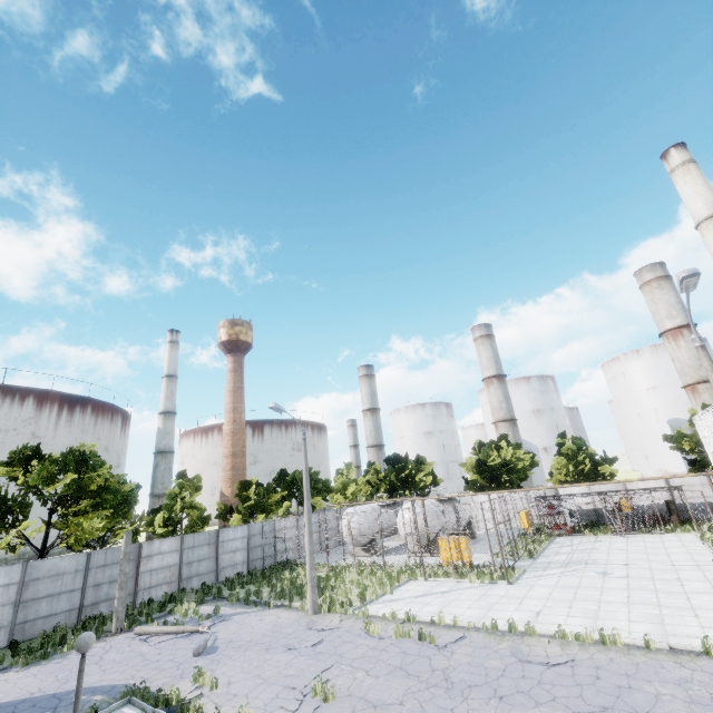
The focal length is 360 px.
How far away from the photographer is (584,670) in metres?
10.1

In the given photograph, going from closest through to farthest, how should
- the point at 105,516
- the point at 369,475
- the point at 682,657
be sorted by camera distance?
the point at 682,657 → the point at 105,516 → the point at 369,475

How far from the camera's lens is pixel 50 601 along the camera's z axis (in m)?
19.4

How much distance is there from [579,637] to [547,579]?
308 inches

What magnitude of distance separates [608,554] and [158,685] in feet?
81.9

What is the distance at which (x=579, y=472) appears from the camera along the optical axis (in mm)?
35781

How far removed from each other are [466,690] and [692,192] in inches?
1705

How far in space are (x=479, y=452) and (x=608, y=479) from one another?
13246mm

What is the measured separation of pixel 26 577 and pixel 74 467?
18.7 feet

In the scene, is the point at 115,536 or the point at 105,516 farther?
the point at 115,536

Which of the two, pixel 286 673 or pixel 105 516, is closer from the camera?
pixel 286 673

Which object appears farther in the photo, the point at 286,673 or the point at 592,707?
the point at 286,673

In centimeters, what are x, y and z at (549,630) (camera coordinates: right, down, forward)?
(698, 988, 1288)

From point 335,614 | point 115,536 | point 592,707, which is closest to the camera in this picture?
point 592,707

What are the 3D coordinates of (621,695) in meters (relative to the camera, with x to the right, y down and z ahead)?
(6.56, 8.41, 8.84)

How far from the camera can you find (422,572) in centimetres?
2239

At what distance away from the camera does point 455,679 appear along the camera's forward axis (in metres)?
10.4

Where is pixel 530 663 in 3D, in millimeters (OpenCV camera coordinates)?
(5277, 9289, 10789)

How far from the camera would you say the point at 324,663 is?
12.3 meters

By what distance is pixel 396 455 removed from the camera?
47250mm

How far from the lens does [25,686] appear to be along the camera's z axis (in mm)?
13109

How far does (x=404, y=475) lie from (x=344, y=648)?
108 feet

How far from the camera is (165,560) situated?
24.5 meters
